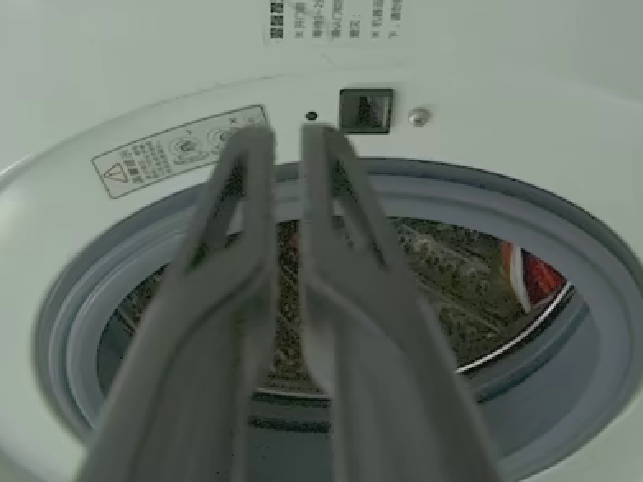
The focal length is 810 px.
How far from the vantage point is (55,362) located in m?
0.458

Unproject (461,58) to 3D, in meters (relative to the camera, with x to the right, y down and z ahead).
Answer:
(0.051, -0.067, 0.295)

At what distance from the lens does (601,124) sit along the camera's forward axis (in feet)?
1.143

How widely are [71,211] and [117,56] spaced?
10.9cm

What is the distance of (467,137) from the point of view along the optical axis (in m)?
0.353

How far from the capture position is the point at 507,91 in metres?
0.332

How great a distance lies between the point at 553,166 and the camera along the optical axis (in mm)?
370

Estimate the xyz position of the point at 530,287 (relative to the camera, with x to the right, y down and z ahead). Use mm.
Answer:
(159, 33, 646)

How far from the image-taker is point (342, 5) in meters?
0.275

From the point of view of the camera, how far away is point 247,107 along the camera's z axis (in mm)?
333

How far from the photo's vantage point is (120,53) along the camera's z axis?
28.6 centimetres

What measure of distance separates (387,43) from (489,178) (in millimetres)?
109

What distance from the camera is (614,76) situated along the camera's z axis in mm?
305

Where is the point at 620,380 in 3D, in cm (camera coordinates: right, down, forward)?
(17.4, 7.9, 50.3)
